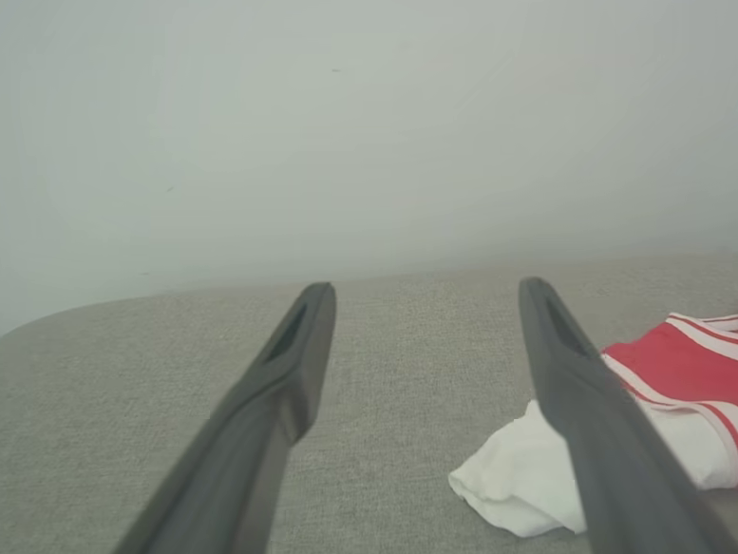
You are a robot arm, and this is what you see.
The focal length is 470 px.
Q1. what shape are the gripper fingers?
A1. long and tapered

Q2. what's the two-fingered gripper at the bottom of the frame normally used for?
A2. It's used to grasp and pick up objects.

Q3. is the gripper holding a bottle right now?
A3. No, there's no bottle between the fingers.

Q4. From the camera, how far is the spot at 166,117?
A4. About 528 mm.

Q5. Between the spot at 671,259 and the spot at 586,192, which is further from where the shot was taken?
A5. The spot at 586,192.

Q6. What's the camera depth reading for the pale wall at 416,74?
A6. About 487 mm.

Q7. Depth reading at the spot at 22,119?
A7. About 538 mm.

